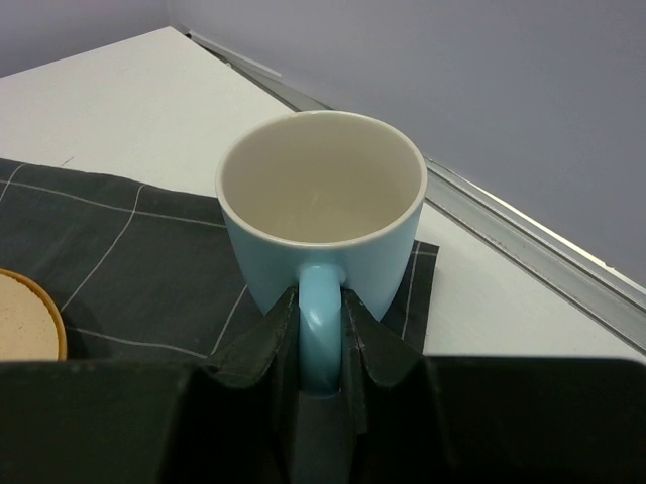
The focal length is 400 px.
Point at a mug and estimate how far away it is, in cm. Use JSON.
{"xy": [321, 189], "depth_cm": 18.7}
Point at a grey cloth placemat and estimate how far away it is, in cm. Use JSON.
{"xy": [133, 259], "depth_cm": 25.3}
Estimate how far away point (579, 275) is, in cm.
24.9
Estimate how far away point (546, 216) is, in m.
0.27
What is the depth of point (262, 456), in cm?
6.4
